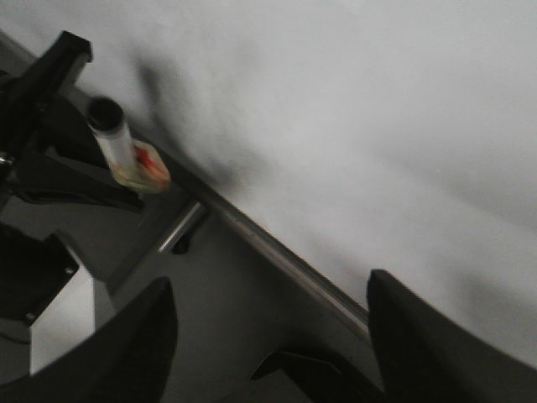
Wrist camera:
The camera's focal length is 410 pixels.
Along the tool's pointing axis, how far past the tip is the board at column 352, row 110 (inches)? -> 4.1 in
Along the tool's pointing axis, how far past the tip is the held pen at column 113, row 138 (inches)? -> 5.1 in
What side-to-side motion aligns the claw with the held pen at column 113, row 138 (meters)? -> 0.087 m left
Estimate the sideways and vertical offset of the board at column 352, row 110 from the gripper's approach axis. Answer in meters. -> 0.041 m right and 0.038 m up
